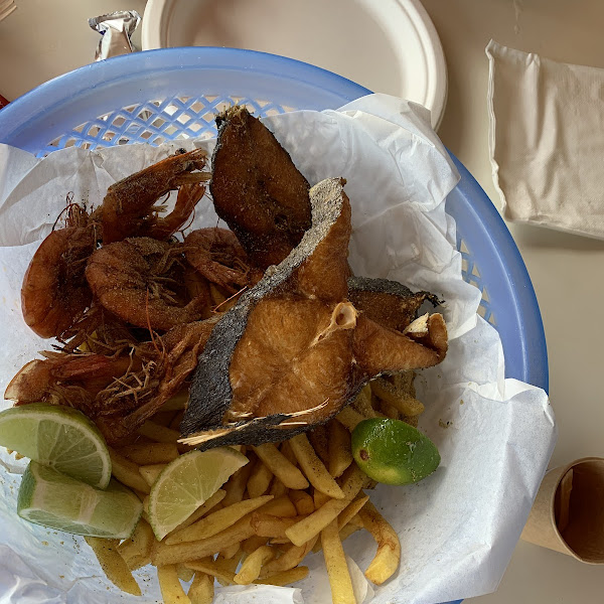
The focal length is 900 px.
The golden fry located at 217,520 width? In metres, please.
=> 0.010 m
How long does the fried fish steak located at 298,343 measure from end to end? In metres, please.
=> 0.128 m
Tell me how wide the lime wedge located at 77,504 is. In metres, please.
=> 0.025 m
